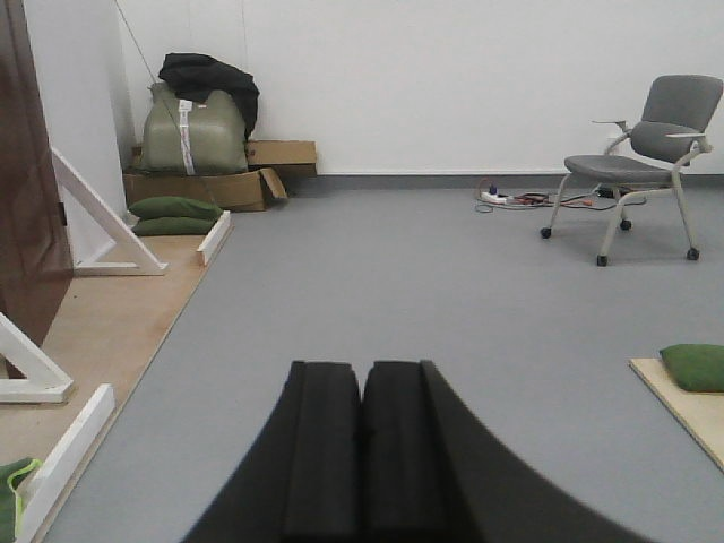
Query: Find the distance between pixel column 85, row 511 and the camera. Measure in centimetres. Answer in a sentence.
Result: Looking through the camera, pixel column 85, row 511 is about 126.1 cm away.
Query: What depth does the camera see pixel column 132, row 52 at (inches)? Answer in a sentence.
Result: The camera is separated from pixel column 132, row 52 by 143.8 in.
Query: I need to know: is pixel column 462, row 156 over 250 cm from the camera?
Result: yes
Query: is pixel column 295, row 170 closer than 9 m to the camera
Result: yes
